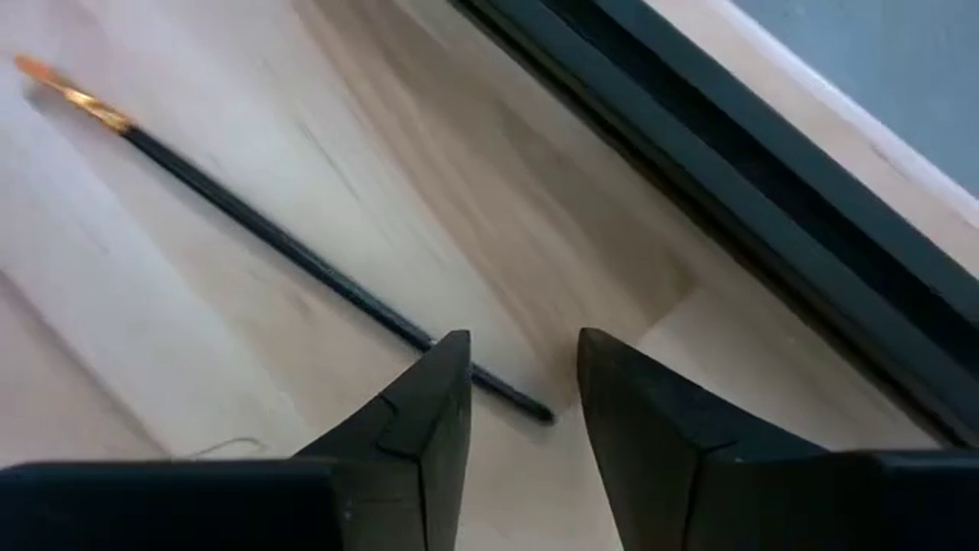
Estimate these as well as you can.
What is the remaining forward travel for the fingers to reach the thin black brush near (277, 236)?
0.9 inches
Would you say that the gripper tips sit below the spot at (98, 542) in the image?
No
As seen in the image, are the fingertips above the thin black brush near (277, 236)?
No
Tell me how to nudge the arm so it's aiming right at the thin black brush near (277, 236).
Left: 2.5 inches, up: 0.8 inches
